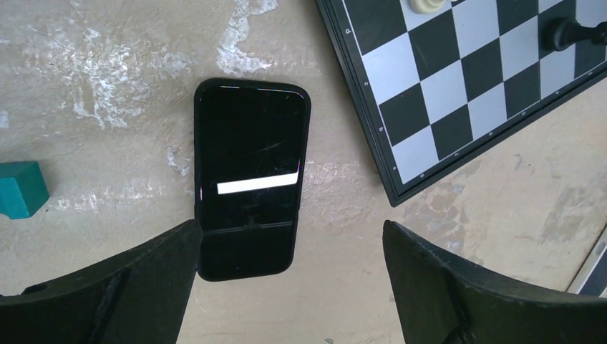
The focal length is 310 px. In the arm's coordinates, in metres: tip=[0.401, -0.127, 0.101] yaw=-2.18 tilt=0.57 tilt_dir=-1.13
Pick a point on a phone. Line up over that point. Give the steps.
Phone: at (251, 114)
Going straight down, the gripper lands at: (262, 172)
Offset right in the picture ~ -0.006 m
Offset up in the picture ~ 0.041 m
Picture right, in the arm's axes = (cos(yaw), sin(yaw)) = (cos(-2.18), sin(-2.18)) = (-0.572, -0.820)
Picture up, in the arm's axes = (-sin(yaw), cos(yaw)) = (0.820, -0.572)
Move = offset right * picture right + offset up * picture up = -0.006 * (-0.572, -0.820) + 0.041 * (0.820, -0.572) = (0.037, -0.019) m
Target = tip + move = (0.401, -0.127) + (0.037, -0.019) = (0.438, -0.146) m
Length of the move = sqrt(0.037**2 + (-0.019)**2) = 0.042 m
Lined up already (within 0.02 m)? 0.042 >= 0.02, so no
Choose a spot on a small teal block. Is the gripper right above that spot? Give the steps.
Small teal block: at (23, 193)
Going straight down, the gripper lands at: (262, 172)
Offset right in the picture ~ -0.133 m
Offset up in the picture ~ 0.005 m, after correcting for the viewing angle (in raw pixels, the point is below the landing spot)
Picture right, in the arm's axes = (cos(yaw), sin(yaw)) = (cos(-2.18), sin(-2.18)) = (-0.572, -0.820)
Picture up, in the arm's axes = (-sin(yaw), cos(yaw)) = (0.820, -0.572)
Move = offset right * picture right + offset up * picture up = -0.133 * (-0.572, -0.820) + 0.005 * (0.820, -0.572) = (0.080, 0.106) m
Target = tip + move = (0.401, -0.127) + (0.080, 0.106) = (0.481, -0.021) m
Length of the move = sqrt(0.080**2 + 0.106**2) = 0.133 m
Lined up (within 0.02 m)? 0.133 >= 0.02, so no
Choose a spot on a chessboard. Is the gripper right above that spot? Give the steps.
Chessboard: at (456, 73)
Going straight down, the gripper lands at: (262, 172)
Offset right in the picture ~ 0.142 m
Offset up in the picture ~ 0.067 m
Picture right, in the arm's axes = (cos(yaw), sin(yaw)) = (cos(-2.18), sin(-2.18)) = (-0.572, -0.820)
Picture up, in the arm's axes = (-sin(yaw), cos(yaw)) = (0.820, -0.572)
Move = offset right * picture right + offset up * picture up = 0.142 * (-0.572, -0.820) + 0.067 * (0.820, -0.572) = (-0.026, -0.155) m
Target = tip + move = (0.401, -0.127) + (-0.026, -0.155) = (0.375, -0.282) m
Length of the move = sqrt((-0.026)**2 + (-0.155)**2) = 0.157 m
Lined up (within 0.02 m)? 0.157 >= 0.02, so no
